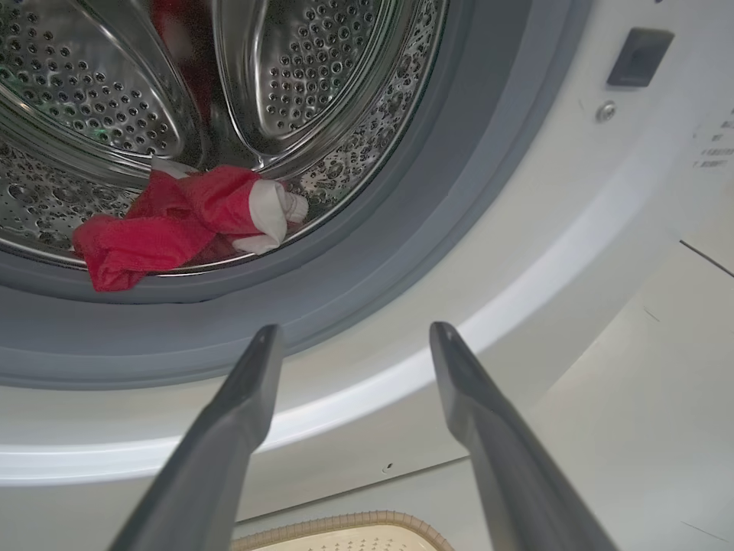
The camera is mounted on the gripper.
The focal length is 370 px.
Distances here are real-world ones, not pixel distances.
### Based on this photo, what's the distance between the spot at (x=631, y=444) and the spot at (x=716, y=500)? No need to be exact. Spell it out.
One hundred forty-seven millimetres.

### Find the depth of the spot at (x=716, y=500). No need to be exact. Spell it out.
Five hundred thirty-two millimetres.

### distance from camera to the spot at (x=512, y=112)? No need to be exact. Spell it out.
One hundred fifty-six millimetres.

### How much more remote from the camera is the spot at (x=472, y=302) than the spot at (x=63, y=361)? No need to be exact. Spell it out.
Sixty-four millimetres.

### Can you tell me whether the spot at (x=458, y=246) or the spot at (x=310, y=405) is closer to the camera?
The spot at (x=458, y=246).

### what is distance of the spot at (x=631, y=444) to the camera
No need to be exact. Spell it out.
Five hundred sixty-two millimetres.

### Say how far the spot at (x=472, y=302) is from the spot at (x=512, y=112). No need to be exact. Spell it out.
One hundred fourteen millimetres.

